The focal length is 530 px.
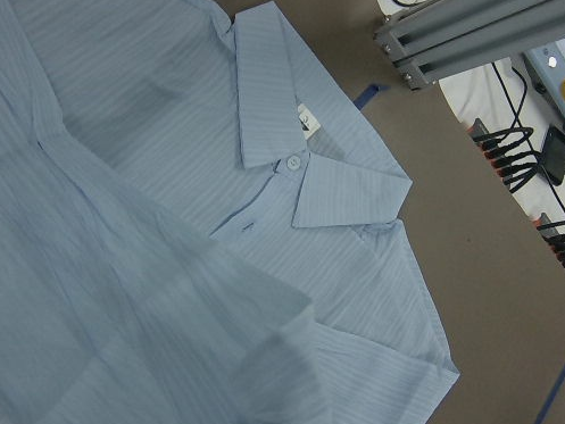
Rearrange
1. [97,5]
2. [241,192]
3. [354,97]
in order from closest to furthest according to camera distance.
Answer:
[97,5], [241,192], [354,97]

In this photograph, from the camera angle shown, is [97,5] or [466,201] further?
[466,201]

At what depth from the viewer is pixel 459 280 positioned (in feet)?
1.72

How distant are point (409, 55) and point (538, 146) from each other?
378mm

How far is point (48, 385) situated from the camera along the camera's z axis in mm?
300

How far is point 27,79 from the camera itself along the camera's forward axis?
337mm

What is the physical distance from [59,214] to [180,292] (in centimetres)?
9.3

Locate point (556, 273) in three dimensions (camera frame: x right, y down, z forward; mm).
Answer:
(311, 70, 600)

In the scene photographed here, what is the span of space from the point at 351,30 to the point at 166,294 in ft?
0.97

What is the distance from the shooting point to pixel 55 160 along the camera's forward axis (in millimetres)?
331

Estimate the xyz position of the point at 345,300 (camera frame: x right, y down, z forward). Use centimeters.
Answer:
(5.3, 7.6, 45.2)

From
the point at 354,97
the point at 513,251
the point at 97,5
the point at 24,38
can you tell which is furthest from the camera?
the point at 513,251

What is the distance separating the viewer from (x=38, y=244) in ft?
1.03

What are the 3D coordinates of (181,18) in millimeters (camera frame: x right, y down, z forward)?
(-75, -143, 391)

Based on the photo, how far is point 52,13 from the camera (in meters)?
0.35

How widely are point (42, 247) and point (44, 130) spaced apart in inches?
3.01

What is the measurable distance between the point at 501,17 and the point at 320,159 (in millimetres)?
171

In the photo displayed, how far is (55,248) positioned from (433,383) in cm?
34.7

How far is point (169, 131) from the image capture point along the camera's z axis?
15.14 inches

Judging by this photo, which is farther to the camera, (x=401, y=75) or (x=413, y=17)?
(x=401, y=75)

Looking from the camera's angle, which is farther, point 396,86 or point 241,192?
point 396,86

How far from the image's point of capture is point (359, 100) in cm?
47.0

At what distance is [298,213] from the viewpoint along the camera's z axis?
0.43 metres
